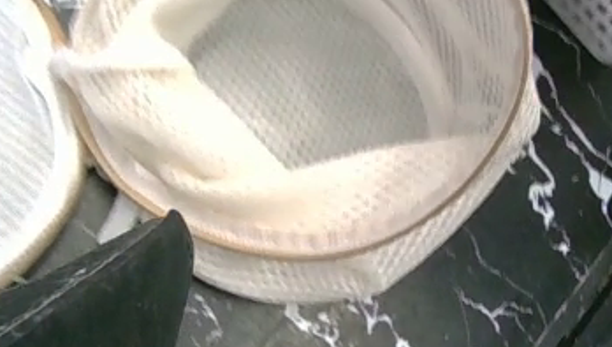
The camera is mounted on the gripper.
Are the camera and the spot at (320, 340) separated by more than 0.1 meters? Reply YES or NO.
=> YES
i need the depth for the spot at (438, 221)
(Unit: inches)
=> 11 inches
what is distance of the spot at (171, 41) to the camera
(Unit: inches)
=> 11 inches
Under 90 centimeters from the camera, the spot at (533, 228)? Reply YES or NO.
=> YES
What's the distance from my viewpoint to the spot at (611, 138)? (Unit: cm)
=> 42 centimeters
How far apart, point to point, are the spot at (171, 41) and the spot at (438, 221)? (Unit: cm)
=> 12 centimeters
